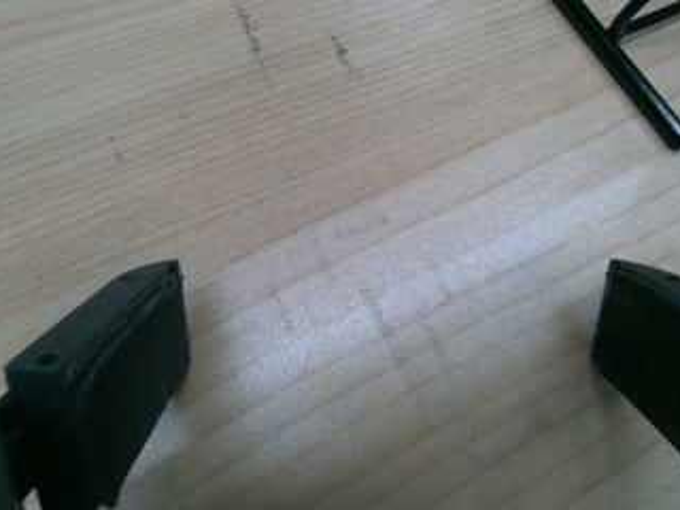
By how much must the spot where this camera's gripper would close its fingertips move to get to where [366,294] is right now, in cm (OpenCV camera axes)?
(-0.4, 0.1, -0.8)

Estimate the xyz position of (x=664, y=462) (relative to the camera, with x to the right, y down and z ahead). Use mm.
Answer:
(66, 42, 93)

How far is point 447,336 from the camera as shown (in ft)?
0.34

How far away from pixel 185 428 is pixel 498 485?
0.07 m

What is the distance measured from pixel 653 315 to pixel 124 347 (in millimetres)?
82

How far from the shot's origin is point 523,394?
9.8 centimetres

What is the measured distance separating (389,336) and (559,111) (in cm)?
7.4

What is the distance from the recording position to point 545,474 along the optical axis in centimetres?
9.3

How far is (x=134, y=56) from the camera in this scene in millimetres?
127

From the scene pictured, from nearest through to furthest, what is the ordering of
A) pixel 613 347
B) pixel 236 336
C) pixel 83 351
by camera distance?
pixel 83 351
pixel 613 347
pixel 236 336

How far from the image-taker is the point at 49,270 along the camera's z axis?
109mm

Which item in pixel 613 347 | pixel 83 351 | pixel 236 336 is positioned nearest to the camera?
pixel 83 351

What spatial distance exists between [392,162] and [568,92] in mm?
51

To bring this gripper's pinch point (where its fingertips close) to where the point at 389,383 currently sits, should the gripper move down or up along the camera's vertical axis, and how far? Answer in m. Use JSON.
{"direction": "down", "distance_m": 0.020}

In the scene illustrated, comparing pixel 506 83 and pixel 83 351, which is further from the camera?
pixel 506 83

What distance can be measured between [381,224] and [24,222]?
0.288 feet

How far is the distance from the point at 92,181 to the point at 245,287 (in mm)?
49

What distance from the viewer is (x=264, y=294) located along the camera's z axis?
10.6 cm

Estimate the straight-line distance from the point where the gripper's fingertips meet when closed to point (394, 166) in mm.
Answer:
30

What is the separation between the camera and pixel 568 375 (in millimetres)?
99

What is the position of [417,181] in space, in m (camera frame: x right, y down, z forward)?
(0.019, -0.018, 0.114)

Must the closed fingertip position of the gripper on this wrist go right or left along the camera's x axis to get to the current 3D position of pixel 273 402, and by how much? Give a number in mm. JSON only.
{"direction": "left", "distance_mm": 24}

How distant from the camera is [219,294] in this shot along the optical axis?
0.350ft

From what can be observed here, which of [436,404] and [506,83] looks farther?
[506,83]

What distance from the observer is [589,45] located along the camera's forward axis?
0.12 m

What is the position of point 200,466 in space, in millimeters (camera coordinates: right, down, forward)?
(-29, 44, 96)

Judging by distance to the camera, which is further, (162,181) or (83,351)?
(162,181)
